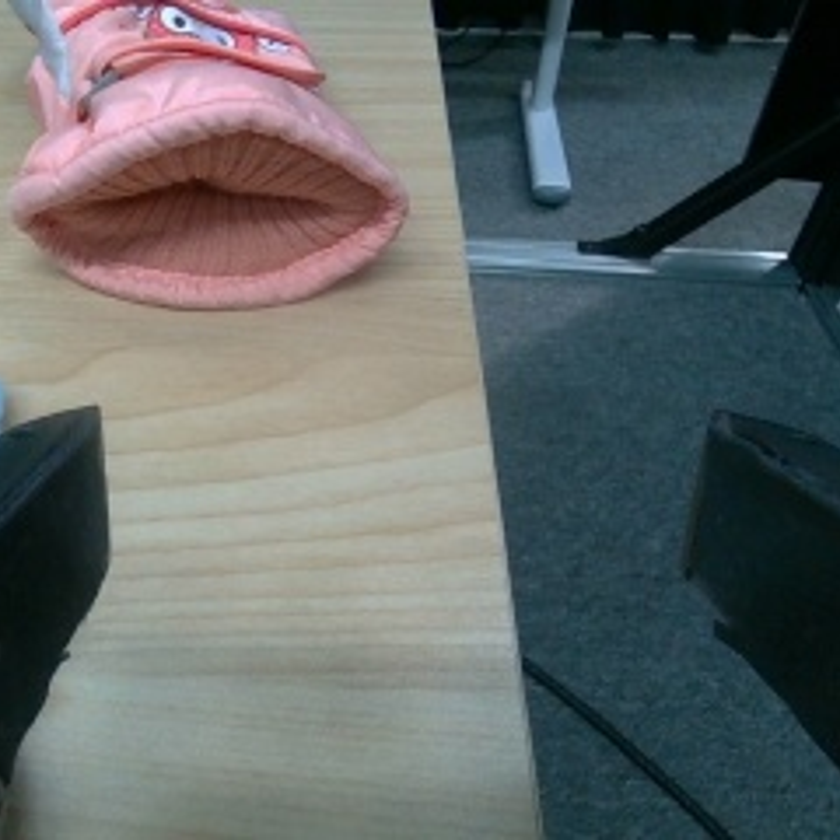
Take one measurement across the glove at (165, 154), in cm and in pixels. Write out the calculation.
Physical span: about 8.7 cm
Endpoints: (29, 154), (376, 154)
Span in the image = 376 - 29 = 347 px
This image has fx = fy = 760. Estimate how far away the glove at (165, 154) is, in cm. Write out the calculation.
Depth = focal length * physical span / span in the image = 760 * 8.7 / 347 = 19.1 cm
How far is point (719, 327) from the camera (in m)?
1.176
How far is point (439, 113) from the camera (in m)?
0.288
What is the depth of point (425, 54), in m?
0.332
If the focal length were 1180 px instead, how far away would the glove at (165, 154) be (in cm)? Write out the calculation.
Depth = focal length * physical span / span in the image = 1180 * 8.7 / 347 = 29.6 cm
